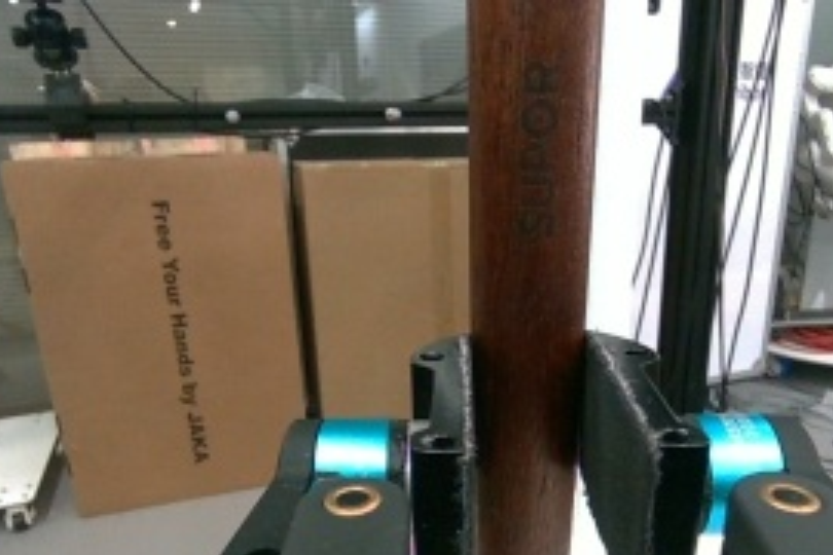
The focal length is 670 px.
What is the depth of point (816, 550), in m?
0.062
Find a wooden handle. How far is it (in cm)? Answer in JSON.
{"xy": [535, 38], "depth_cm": 8.8}
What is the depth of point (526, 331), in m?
0.102
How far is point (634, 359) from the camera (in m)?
0.098
